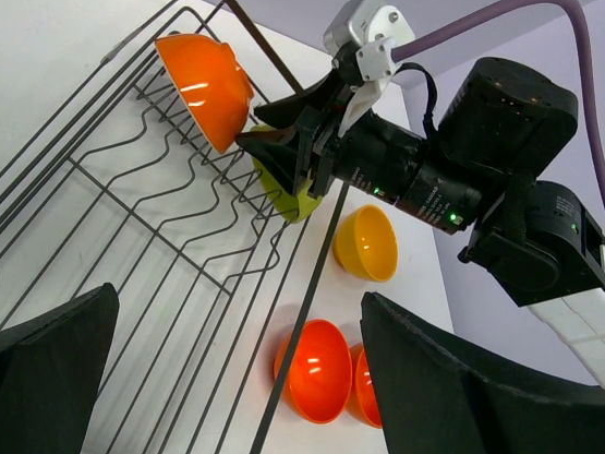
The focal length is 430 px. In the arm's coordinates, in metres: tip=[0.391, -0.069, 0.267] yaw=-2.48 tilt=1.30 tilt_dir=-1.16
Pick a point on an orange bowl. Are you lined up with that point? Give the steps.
Orange bowl: pixel (214, 86)
Going straight down, the gripper lands at: (27, 345)
Offset right in the picture ≈ 0.078 m
Offset up in the picture ≈ 0.211 m
Picture right, in the arm's axes = (cos(yaw), sin(yaw)) = (cos(-2.48), sin(-2.48)) = (-0.789, -0.614)
Picture up, in the arm's axes = (-sin(yaw), cos(yaw)) = (0.614, -0.789)
Move = offset right × picture right + offset up × picture up = 0.078 × (-0.789, -0.614) + 0.211 × (0.614, -0.789) = (0.068, -0.214) m
Target = tip + move = (0.391, -0.069) + (0.068, -0.214) = (0.459, -0.283) m
Length of the move = √(0.068² + (-0.214)²) = 0.225 m
Lined up (within 0.02 m)? 0.225 ≥ 0.02, so no
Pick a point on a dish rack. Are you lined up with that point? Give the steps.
Dish rack: pixel (126, 201)
Going straight down, the gripper lands at: (27, 345)
Offset right in the picture ≈ 0.065 m
Offset up in the picture ≈ 0.141 m
Picture right, in the arm's axes = (cos(yaw), sin(yaw)) = (cos(-2.48), sin(-2.48)) = (-0.789, -0.614)
Picture up, in the arm's axes = (-sin(yaw), cos(yaw)) = (0.614, -0.789)
Move = offset right × picture right + offset up × picture up = 0.065 × (-0.789, -0.614) + 0.141 × (0.614, -0.789) = (0.035, -0.151) m
Target = tip + move = (0.391, -0.069) + (0.035, -0.151) = (0.426, -0.220) m
Length of the move = √(0.035² + (-0.151)²) = 0.155 m
Lined up (within 0.02 m)? 0.155 ≥ 0.02, so no
